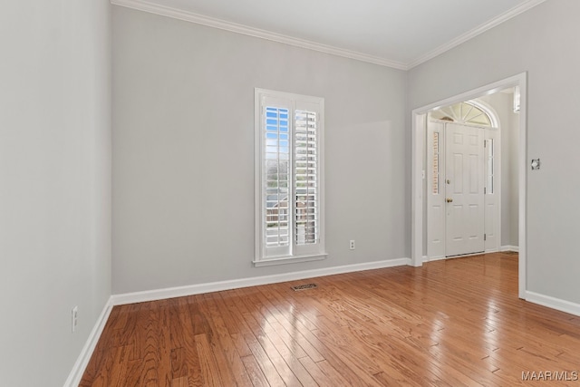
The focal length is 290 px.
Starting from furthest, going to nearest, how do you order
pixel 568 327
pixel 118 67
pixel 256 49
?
pixel 256 49 > pixel 118 67 > pixel 568 327

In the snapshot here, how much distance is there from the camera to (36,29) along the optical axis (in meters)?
1.23

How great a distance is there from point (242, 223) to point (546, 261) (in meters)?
3.09

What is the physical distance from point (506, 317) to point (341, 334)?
1.52m

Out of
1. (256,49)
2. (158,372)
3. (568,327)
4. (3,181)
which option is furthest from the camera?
(256,49)

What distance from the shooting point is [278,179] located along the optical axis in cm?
351

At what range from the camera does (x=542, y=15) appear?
2.83 m

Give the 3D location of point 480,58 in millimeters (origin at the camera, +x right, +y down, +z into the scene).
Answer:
(2210, -1564, 3379)

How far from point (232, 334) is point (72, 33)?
225 centimetres

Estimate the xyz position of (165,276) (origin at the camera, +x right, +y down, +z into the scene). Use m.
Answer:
(-1.31, 0.88, 3.06)

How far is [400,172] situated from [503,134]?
2.67 metres

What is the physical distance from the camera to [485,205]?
207 inches

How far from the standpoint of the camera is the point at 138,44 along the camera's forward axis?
2.96 m

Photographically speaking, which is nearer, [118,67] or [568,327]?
[568,327]

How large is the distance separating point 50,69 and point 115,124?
1622mm

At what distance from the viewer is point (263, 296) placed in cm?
309

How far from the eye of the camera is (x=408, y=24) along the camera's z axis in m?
3.36

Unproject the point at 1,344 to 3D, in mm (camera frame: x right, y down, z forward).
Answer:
(-934, 490, 944)

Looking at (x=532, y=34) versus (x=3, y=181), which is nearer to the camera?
(x=3, y=181)

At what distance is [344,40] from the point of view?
3711 millimetres

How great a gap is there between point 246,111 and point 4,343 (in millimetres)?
2865

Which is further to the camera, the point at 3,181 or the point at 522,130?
the point at 522,130

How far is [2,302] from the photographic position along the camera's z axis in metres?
0.96
